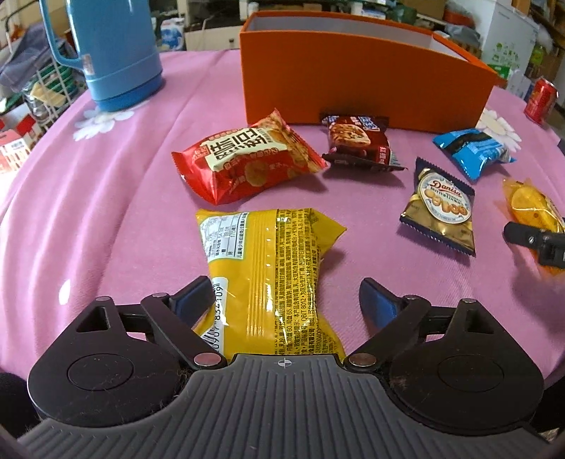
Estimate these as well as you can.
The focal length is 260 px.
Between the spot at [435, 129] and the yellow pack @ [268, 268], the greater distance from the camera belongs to the spot at [435, 129].
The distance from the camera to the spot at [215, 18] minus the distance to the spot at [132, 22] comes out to 96 cm.
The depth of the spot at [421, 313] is 8 cm.
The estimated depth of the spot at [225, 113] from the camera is 28 cm.
